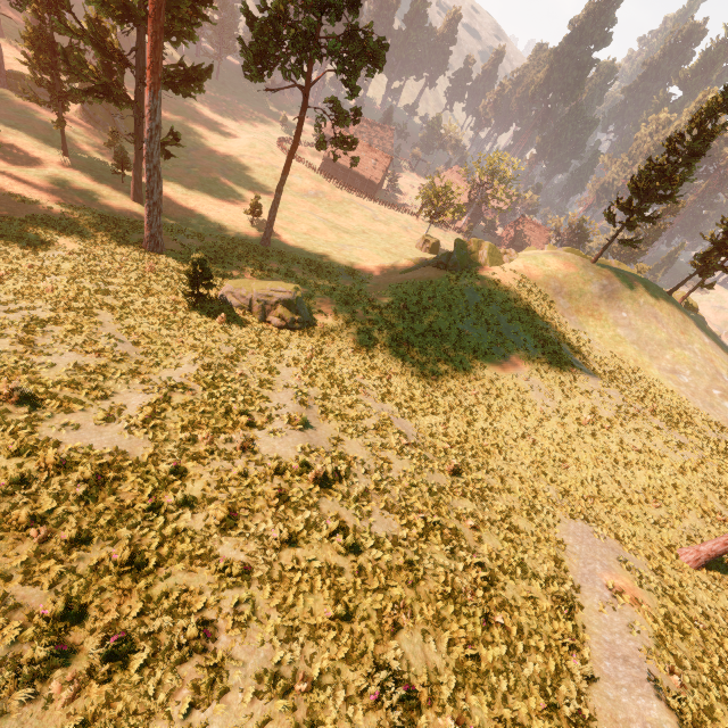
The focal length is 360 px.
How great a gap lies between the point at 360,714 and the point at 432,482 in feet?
27.9

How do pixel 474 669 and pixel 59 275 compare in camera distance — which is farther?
pixel 59 275

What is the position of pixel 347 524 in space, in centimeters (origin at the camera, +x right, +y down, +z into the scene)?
(-48, 464, 1050)

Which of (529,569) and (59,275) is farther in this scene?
(59,275)

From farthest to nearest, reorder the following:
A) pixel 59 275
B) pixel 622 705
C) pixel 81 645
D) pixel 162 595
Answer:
pixel 59 275 → pixel 622 705 → pixel 162 595 → pixel 81 645

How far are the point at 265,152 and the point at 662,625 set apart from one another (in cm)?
7143

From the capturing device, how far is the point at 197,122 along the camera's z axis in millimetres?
62625

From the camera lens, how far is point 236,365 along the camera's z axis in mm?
18109

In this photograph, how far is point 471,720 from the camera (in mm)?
7320

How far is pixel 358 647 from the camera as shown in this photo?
759 cm

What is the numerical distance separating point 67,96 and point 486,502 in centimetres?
4726

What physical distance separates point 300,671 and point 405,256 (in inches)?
1867

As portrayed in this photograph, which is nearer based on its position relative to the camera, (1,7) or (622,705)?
(622,705)

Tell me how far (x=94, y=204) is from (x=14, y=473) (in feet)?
107

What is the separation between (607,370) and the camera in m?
30.0

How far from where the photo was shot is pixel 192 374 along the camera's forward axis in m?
15.4

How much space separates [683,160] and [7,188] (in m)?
56.4

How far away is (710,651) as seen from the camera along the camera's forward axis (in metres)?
11.8

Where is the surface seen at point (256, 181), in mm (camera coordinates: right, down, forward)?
(-16095, -27335, 54500)

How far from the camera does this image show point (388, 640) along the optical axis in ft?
26.0

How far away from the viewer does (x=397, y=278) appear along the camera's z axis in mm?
36156

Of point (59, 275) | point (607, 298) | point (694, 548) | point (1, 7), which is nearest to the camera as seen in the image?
point (694, 548)

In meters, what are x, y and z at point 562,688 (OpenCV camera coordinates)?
(4.84, 7.93, 8.88)
